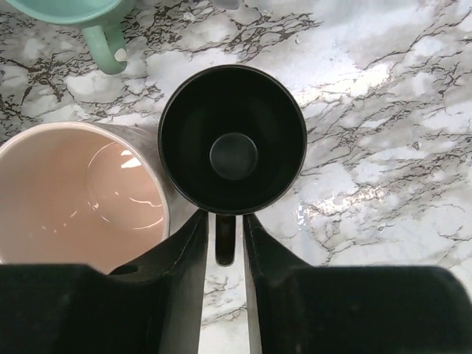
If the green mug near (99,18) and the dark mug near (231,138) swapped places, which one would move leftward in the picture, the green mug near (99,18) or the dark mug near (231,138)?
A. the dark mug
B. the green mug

A

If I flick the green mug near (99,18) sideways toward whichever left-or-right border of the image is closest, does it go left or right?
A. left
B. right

A

